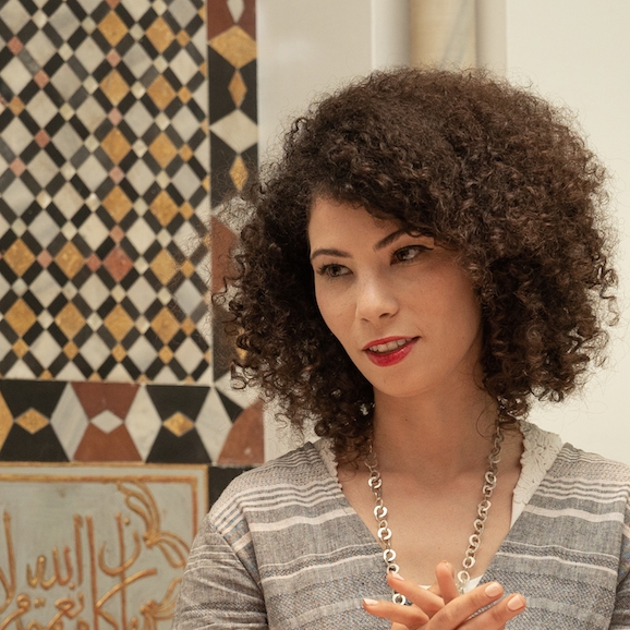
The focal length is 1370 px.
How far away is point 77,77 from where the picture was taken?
11.7 ft

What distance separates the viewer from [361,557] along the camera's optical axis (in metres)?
1.89

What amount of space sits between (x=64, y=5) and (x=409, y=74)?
5.72 feet

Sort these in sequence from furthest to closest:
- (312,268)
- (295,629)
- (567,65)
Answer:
(567,65) → (312,268) → (295,629)

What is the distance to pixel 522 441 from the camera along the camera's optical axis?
6.72 ft

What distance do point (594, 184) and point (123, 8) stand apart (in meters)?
1.89

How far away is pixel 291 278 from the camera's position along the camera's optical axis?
7.10ft

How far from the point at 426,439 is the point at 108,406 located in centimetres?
163

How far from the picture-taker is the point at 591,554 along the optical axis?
186 cm

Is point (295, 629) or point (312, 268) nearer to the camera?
point (295, 629)

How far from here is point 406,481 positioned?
1994 mm

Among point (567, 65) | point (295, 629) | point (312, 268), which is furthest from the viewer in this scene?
point (567, 65)

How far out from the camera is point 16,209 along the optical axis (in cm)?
346

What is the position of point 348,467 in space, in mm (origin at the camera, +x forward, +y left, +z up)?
(2030, -49, -227)

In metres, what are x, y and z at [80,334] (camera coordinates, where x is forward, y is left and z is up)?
(3.48, 0.59, -0.05)

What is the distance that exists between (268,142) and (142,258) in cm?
47

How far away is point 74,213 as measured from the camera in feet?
11.5

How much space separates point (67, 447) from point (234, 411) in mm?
457

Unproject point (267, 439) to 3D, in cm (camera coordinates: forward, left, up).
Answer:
(360, 12, -33)

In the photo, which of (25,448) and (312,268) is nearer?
(312,268)

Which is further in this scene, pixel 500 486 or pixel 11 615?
pixel 11 615

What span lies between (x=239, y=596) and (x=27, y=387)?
165cm

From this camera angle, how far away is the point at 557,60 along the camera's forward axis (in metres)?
3.21
